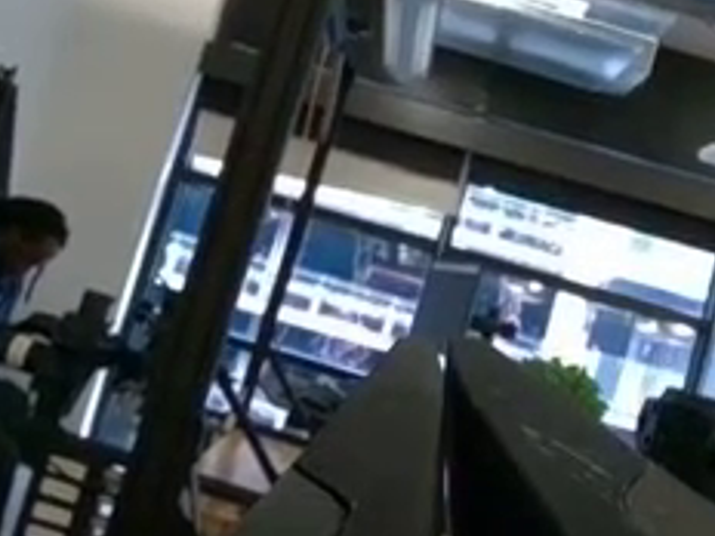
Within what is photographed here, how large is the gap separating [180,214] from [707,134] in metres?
2.475

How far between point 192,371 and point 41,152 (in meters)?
4.139

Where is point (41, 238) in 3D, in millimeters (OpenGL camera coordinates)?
(-962, 91, -3076)

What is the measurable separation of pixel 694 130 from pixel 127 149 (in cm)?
264.2

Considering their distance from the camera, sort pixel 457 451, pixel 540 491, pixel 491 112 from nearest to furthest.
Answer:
1. pixel 540 491
2. pixel 457 451
3. pixel 491 112

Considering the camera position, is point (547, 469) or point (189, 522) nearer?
point (547, 469)

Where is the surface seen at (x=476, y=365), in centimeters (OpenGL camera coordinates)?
(1.1, -0.9, -9.8)

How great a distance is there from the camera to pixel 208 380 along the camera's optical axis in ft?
2.364

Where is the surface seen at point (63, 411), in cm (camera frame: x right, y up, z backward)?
(-54.2, -26.2, -187.1)

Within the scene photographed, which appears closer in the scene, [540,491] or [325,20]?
[540,491]

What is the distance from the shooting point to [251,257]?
0.732 metres

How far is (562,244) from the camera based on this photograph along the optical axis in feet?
15.392

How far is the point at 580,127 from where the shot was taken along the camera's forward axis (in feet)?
15.558

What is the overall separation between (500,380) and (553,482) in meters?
0.020

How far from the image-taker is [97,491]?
1.805 meters

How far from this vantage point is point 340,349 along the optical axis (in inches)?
182.01

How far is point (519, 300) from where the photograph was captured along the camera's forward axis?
4.666 m

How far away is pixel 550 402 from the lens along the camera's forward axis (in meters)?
0.089

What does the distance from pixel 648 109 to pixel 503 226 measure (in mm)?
888

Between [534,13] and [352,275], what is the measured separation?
142.3cm

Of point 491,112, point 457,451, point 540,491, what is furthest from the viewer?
point 491,112

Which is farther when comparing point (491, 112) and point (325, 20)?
point (491, 112)

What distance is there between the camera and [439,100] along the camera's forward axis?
15.687ft
